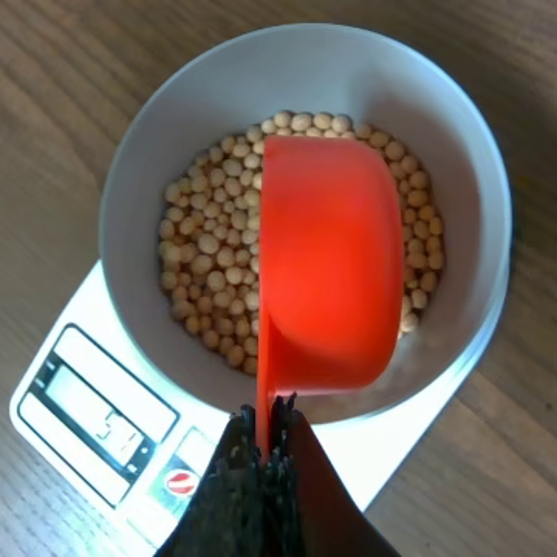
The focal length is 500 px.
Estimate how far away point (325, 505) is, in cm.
6.3
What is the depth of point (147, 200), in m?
0.176
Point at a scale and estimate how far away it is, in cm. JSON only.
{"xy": [124, 432], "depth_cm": 21.9}
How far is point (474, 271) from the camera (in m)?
0.144
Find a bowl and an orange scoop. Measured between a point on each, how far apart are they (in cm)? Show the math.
Bowl: pixel (310, 67), depth ≈ 16.2 cm
Orange scoop: pixel (330, 215), depth ≈ 9.9 cm
Gap across the image ≈ 5.6 cm
Depth gap = 16.2 - 9.9 = 6.3 cm
Total distance = √(gap across the image² + depth gap²) = √(5.6² + 6.3²) = 8.4 cm
